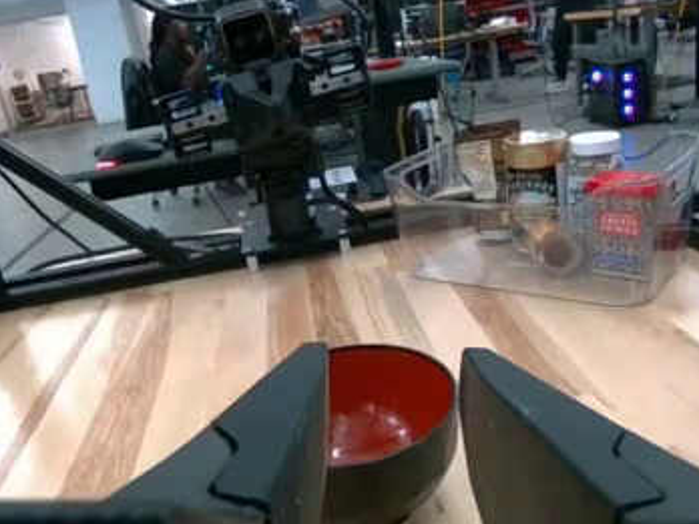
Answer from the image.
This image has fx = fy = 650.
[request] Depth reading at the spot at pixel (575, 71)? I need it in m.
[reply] 5.240 m or so.
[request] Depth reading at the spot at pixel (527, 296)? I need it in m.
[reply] Around 0.575 m.
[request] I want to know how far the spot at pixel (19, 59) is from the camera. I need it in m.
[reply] Maybe 4.941 m.
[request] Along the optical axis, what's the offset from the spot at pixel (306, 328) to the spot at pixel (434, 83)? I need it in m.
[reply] Around 0.673 m deeper.
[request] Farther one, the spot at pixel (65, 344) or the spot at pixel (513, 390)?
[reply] The spot at pixel (65, 344) is more distant.
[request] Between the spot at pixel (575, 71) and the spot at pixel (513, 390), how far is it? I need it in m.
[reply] Somewhere around 5.667 m.
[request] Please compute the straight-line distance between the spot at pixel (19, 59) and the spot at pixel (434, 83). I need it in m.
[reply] Around 4.733 m, point to point.
